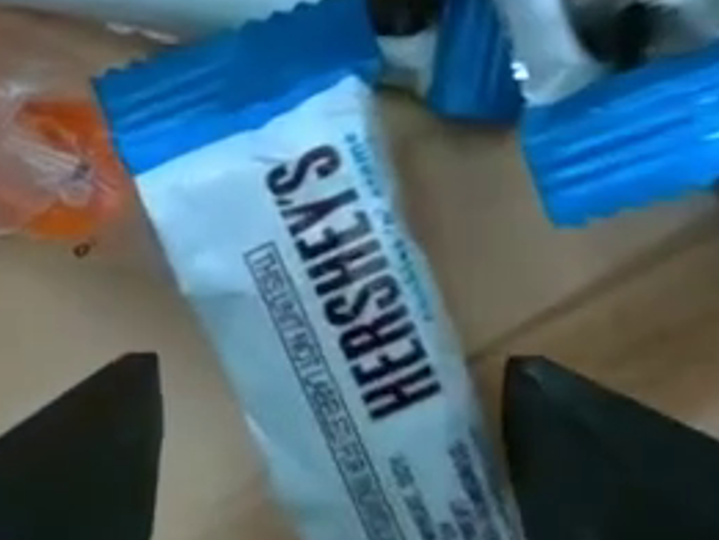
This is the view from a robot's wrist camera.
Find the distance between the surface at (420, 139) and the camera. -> 114 millimeters
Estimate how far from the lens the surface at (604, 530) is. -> 84 millimeters
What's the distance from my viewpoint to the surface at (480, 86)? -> 106 millimeters
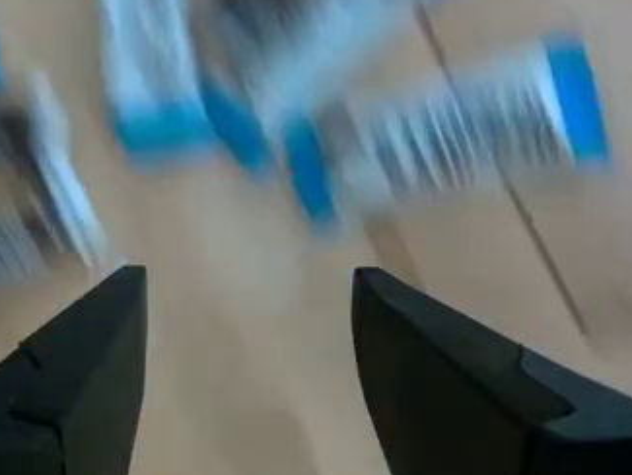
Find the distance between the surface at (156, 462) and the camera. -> 206 millimeters
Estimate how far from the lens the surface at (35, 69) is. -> 208 millimeters
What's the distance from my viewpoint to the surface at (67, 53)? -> 209 millimeters
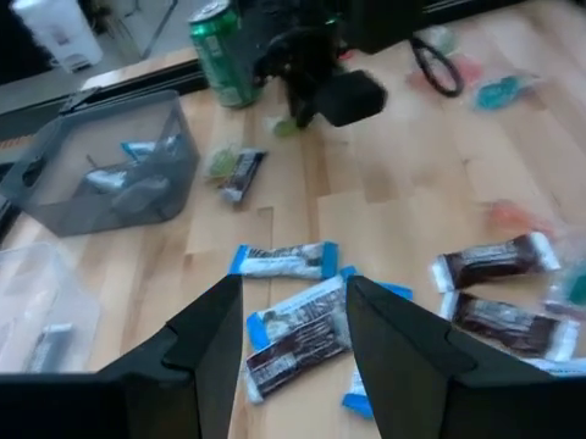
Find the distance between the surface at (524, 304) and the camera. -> 269 millimeters
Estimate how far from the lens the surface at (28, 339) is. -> 353 millimeters
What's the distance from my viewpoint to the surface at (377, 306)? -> 87 millimeters
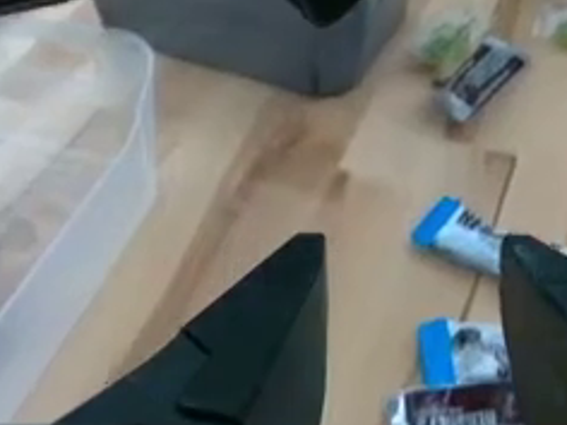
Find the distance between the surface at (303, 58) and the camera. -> 434 millimeters
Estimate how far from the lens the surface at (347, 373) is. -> 330 millimeters
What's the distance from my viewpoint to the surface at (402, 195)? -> 397 millimeters
